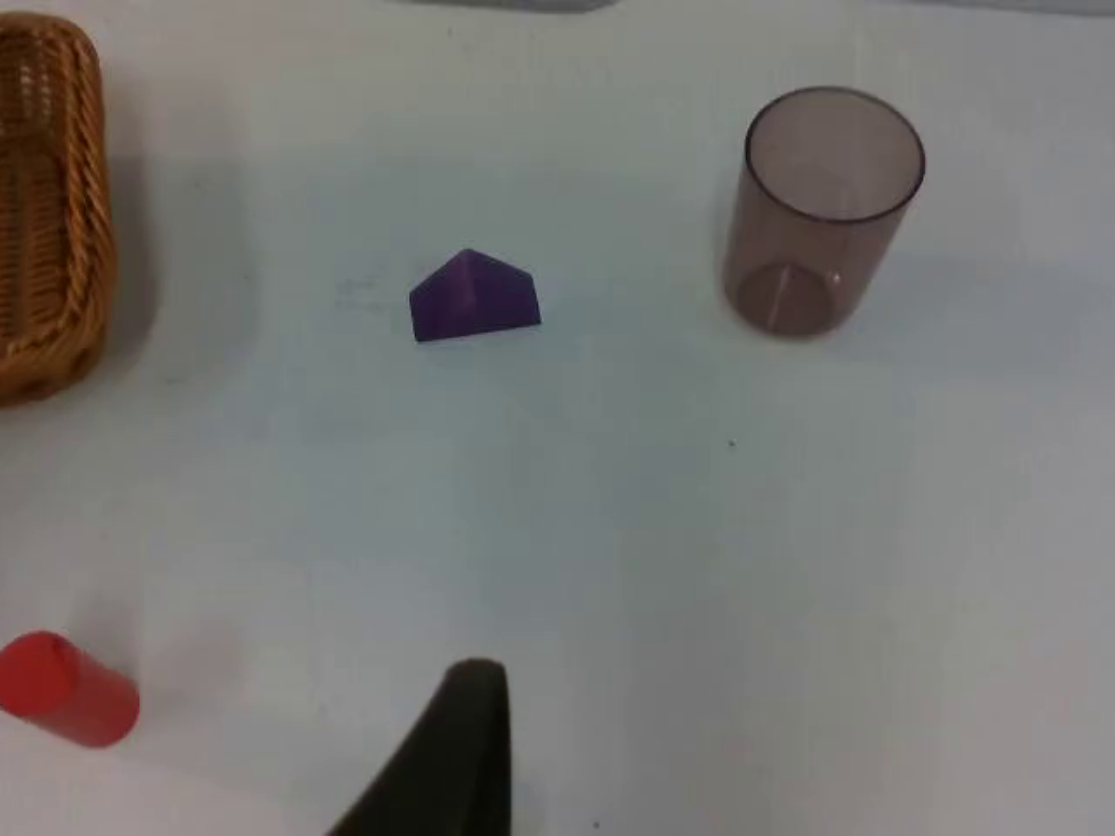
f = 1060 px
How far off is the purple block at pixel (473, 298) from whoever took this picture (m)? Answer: About 0.466 metres from the camera.
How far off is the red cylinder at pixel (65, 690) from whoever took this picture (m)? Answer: About 0.358 metres from the camera.
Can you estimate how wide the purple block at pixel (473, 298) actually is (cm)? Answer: Around 3.8 centimetres, I'd say.
